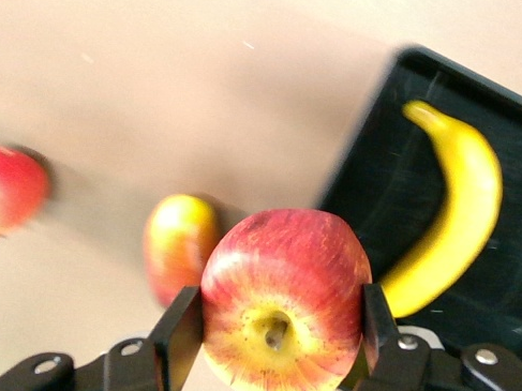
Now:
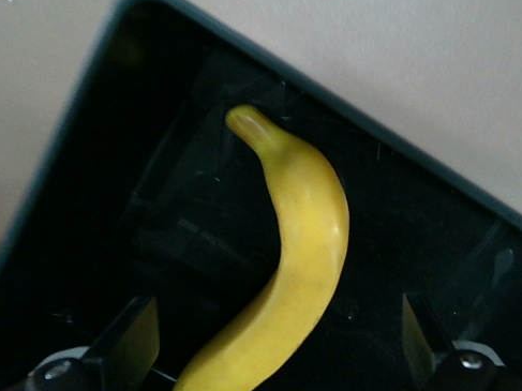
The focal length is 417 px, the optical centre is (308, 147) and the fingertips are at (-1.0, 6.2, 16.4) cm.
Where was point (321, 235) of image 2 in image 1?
[481, 186]
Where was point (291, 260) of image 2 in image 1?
[460, 205]
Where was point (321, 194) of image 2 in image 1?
[479, 157]
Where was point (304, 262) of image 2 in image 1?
[470, 205]
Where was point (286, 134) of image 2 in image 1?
[449, 118]
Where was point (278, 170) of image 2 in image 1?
[447, 143]
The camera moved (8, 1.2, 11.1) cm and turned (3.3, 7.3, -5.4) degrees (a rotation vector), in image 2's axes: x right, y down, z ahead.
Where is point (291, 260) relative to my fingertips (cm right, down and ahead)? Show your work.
Match in image 1: (460, 205)
Lens distortion: small
Without the rotation = (460, 205) rotated by (-3.3, -7.3, 5.4) degrees = (396, 238)
Parallax in x = 396 - 291 = 105 px
Pixels from centre = 396 - 308 = 88 px
Depth = (focal length * move right - pixels from centre * move ahead) / parallax = (417 * 8 - 88 * 11.1) / 105 = (3336 - 976.8) / 105 = 2359.2 / 105 = 22.5 cm
Right of the camera = (x - centre x) * depth / focal length = (291 - 308) * 22.5 / 417 = -0.9 cm
Down from the camera = (y - centre y) * depth / focal length = (260 - 147) * 22.5 / 417 = 6.1 cm
Offset = (right, down, depth) - fingertips = (-0.9, 6.1, 22.5) - (-1.0, 6.2, 16.4) = (0.1, -0.1, 6.1) cm
If I closed now, would that point be between the fingertips? no
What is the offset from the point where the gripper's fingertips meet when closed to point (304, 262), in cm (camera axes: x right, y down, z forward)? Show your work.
Match in image 1: (470, 205)
Lens distortion: small
Without the rotation = (470, 205) rotated by (-3.3, -7.3, 5.4) degrees = (406, 239)
Parallax in x = 406 - 304 = 102 px
Pixels from centre = 406 - 308 = 98 px
Depth = (focal length * move right - pixels from centre * move ahead) / parallax = (417 * 8 - 98 * 11.1) / 102 = (3336 - 1087.8) / 102 = 2248.2 / 102 = 22.0 cm
Right of the camera = (x - centre x) * depth / focal length = (304 - 308) * 22.0 / 417 = -0.2 cm
Down from the camera = (y - centre y) * depth / focal length = (262 - 147) * 22.0 / 417 = 6.1 cm
Offset = (right, down, depth) - fingertips = (-0.2, 6.1, 22.0) - (-1.0, 6.2, 16.4) = (0.8, -0.1, 5.6) cm
If I closed now, would that point be between the fingertips? no
